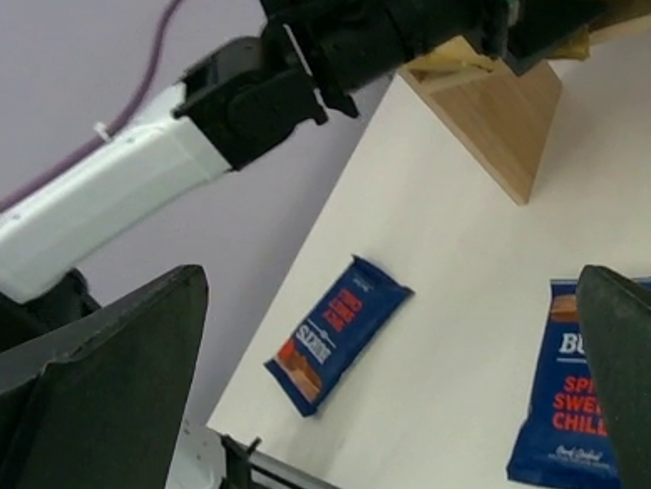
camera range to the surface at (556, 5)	45.8 centimetres
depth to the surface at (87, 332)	10.6 centimetres
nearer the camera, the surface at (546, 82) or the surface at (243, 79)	the surface at (243, 79)
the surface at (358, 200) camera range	102.9 centimetres
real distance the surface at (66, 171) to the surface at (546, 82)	59.2 centimetres
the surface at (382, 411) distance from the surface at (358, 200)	38.1 centimetres
